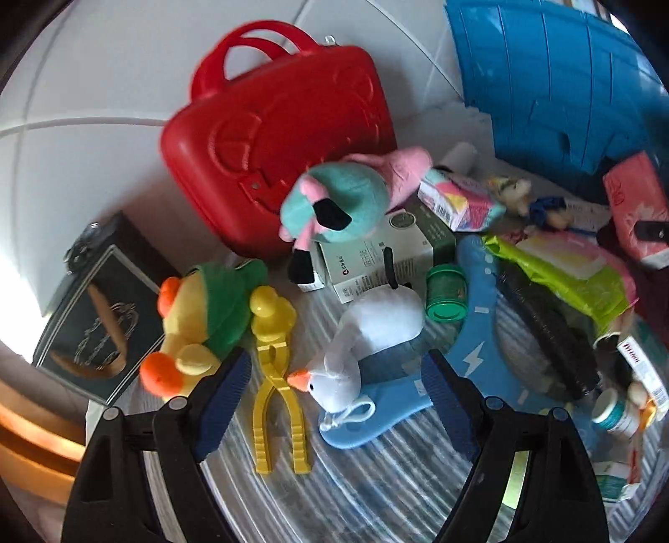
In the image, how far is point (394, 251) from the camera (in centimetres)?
25.6

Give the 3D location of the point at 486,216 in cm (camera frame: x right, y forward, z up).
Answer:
(16.9, 24.1, 7.3)

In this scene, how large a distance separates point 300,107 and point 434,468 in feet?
1.192

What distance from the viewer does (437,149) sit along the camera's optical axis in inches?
16.09

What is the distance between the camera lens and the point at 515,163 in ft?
1.031

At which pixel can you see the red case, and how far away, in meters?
(276, 155), 0.242 meters

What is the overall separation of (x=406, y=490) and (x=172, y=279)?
298mm

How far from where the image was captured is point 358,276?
25.2cm

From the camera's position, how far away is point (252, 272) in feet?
0.869

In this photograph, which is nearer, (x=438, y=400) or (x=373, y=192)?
(x=438, y=400)

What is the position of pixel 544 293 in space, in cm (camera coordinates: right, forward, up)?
(18.7, 17.0, -1.0)

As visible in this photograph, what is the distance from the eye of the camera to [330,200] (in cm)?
19.6

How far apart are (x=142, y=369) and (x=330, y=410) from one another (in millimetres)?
167

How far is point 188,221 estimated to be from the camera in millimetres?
372

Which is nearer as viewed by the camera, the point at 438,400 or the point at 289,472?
the point at 438,400

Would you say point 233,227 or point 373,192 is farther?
point 233,227

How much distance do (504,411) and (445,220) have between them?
0.227 m

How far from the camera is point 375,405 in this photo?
0.638 ft

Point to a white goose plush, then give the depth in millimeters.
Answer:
(372,334), 203 millimeters
